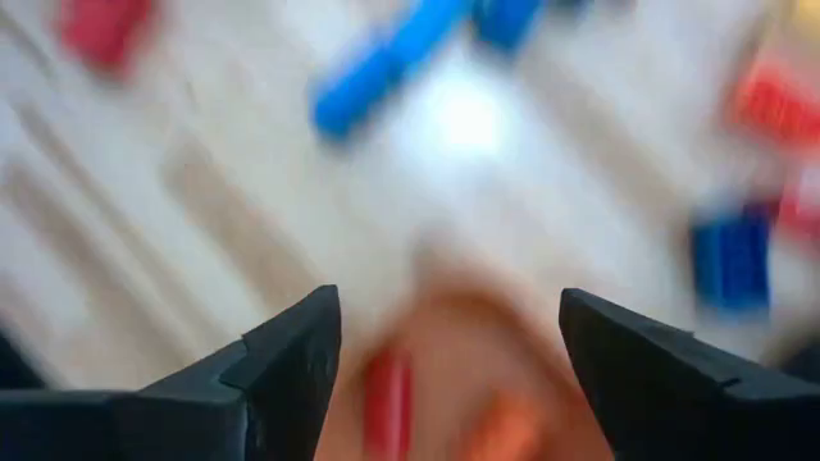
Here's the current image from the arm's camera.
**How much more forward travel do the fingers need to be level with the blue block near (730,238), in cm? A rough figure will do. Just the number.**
14

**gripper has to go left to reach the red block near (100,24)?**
Yes

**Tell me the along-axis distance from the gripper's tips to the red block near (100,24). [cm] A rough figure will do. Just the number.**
19

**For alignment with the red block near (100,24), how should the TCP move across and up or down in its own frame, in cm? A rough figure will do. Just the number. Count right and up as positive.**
(-21, +9)

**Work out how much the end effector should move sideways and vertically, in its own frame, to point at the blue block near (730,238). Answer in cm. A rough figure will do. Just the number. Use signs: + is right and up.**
(+18, -4)

